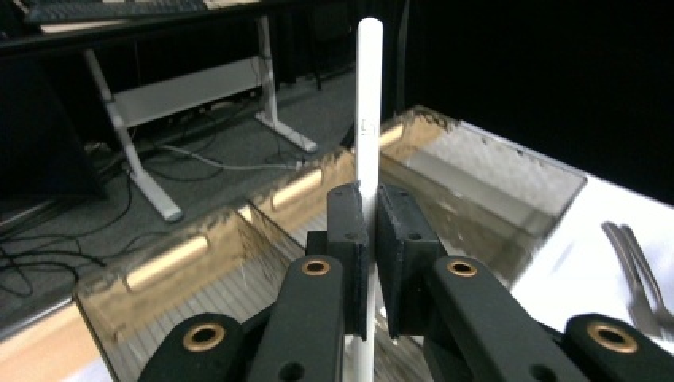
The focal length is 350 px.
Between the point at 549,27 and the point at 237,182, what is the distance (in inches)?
51.56

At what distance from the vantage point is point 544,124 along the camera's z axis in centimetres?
74.9

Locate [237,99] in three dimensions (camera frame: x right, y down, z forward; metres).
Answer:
(-0.634, -0.584, 2.196)

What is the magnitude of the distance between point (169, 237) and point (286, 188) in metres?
0.14

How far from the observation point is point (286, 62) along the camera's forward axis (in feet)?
7.77

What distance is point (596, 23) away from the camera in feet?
2.04

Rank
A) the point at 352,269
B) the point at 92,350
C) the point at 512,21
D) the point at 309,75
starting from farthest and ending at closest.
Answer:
the point at 309,75, the point at 512,21, the point at 92,350, the point at 352,269

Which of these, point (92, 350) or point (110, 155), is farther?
point (110, 155)

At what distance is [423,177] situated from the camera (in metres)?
0.41

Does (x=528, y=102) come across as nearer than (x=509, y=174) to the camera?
No

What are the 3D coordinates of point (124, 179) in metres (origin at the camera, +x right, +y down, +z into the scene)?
(-0.995, -0.057, 1.607)

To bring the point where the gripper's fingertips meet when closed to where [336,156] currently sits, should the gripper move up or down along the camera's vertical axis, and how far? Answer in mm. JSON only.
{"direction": "up", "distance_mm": 53}

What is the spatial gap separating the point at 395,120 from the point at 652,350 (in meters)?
0.50

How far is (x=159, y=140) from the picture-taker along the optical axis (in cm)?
184.0

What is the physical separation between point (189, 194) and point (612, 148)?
4.827ft

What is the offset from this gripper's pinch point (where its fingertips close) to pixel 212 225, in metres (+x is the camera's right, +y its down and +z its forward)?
(-0.140, 0.028, 0.247)

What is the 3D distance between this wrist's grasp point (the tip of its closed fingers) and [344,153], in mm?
356

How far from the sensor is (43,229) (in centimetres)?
136.0

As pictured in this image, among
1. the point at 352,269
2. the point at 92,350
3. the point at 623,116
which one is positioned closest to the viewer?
the point at 352,269

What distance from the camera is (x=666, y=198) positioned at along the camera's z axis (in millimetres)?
619

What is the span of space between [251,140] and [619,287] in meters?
1.72

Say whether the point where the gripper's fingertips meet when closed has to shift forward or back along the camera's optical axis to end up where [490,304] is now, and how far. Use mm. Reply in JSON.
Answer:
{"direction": "back", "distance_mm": 53}

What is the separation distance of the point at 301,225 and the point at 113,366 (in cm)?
25.3

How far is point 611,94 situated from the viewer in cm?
64.0

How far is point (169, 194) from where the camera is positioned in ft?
4.99

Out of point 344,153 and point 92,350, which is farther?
point 344,153

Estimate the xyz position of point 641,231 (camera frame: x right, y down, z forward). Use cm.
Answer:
(40.8, 5.4, 45.9)
